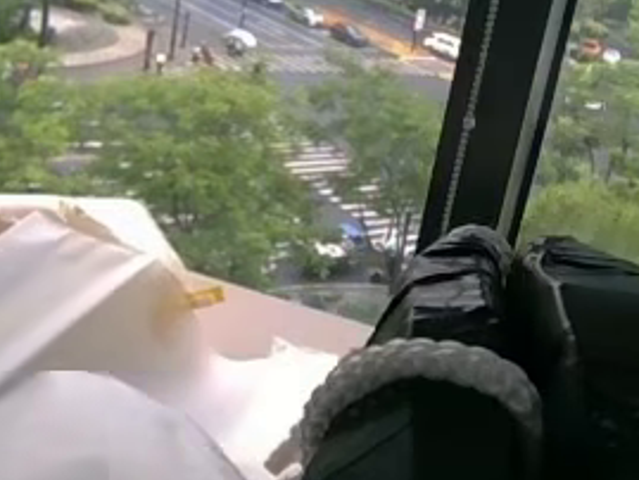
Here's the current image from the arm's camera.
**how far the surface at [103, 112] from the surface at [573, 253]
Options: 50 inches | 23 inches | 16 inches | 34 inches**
34 inches

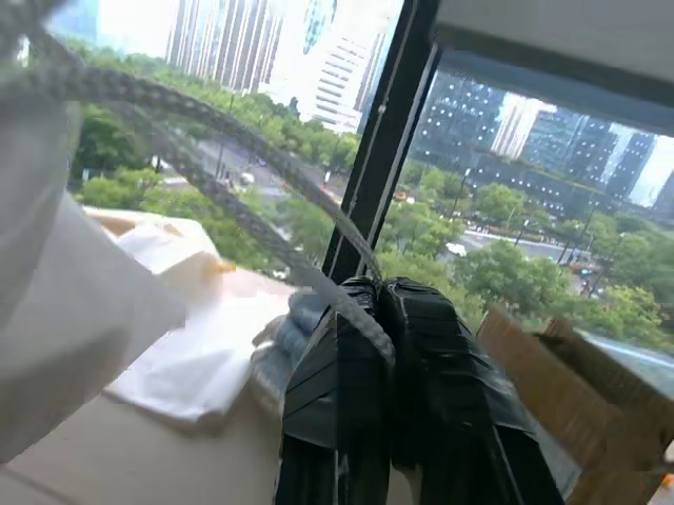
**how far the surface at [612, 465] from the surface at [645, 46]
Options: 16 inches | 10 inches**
16 inches

